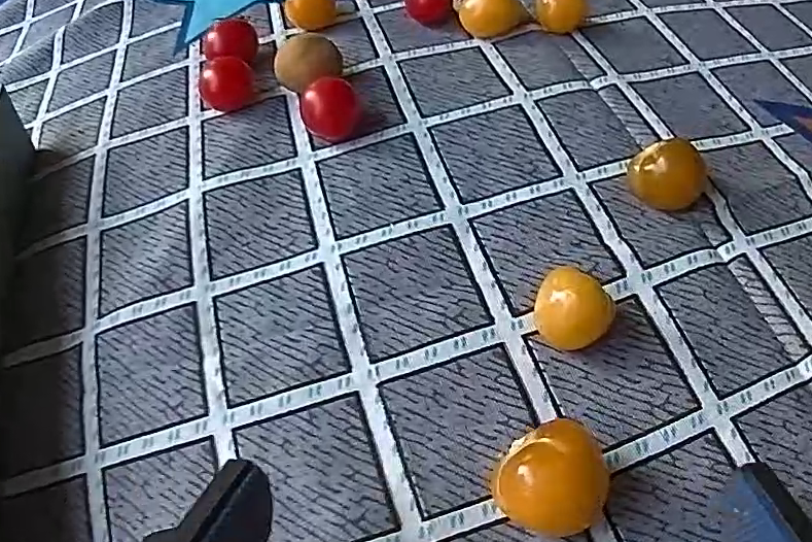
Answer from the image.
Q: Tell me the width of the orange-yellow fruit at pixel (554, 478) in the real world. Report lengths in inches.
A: 0.9 in
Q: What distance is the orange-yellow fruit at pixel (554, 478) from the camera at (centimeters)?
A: 12.2 cm
